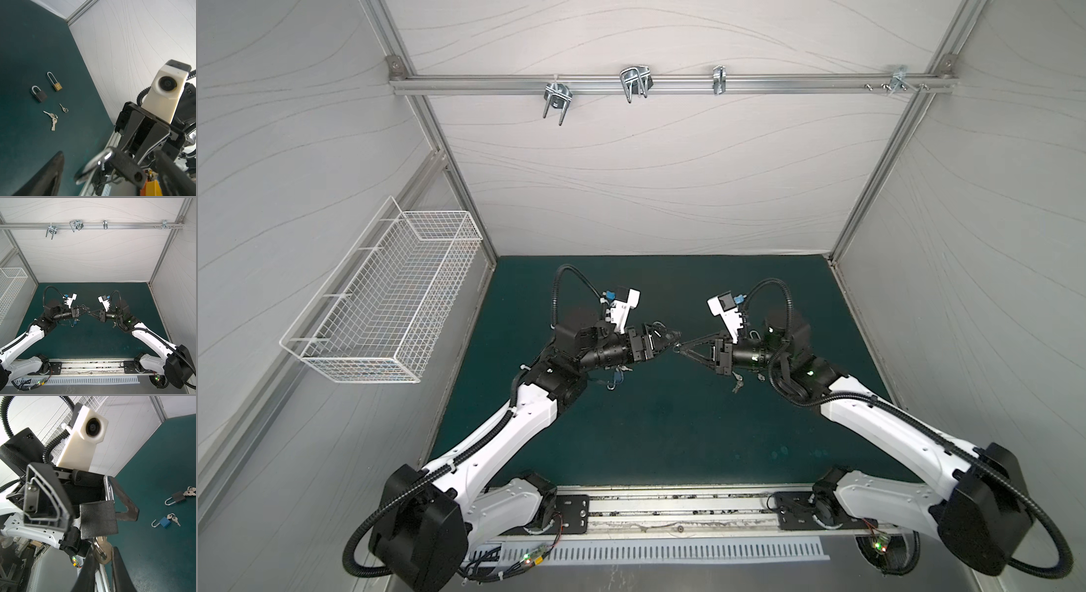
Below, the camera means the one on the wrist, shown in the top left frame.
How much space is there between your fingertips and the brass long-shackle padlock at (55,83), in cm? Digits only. 39.5
